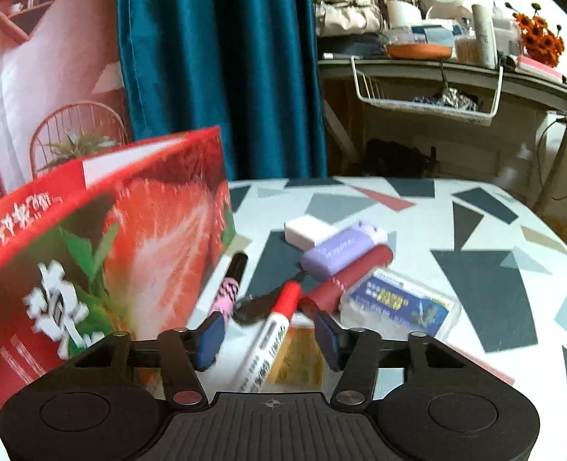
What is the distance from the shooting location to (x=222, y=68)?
19.08 inches

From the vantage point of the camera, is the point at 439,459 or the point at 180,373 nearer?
the point at 439,459

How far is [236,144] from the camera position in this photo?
571 millimetres

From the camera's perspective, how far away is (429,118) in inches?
37.67

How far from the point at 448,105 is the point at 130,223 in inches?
26.48

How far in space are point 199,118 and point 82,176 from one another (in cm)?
26.7

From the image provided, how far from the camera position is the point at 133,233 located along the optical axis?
0.142 metres

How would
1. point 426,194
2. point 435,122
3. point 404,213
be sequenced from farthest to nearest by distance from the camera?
1. point 435,122
2. point 426,194
3. point 404,213

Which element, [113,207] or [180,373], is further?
[113,207]

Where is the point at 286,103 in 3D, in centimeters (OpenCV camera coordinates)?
(1.1, -29.8, 60.6)

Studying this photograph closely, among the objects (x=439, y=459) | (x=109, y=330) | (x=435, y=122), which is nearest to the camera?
(x=439, y=459)

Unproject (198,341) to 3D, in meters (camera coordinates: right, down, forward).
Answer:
(-0.031, 0.040, 0.092)

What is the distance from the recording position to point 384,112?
1.078m

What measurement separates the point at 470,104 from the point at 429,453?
70.2 centimetres

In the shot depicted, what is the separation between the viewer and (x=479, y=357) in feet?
0.479

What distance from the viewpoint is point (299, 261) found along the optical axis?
0.278m

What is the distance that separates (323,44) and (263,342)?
30.31 inches

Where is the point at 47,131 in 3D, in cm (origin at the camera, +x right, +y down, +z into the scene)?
(-84.2, -38.5, 68.3)

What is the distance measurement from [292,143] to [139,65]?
1.318ft

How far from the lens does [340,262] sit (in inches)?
9.27

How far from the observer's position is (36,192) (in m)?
0.237

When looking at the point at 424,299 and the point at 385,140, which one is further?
the point at 385,140

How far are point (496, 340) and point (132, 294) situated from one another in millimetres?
258
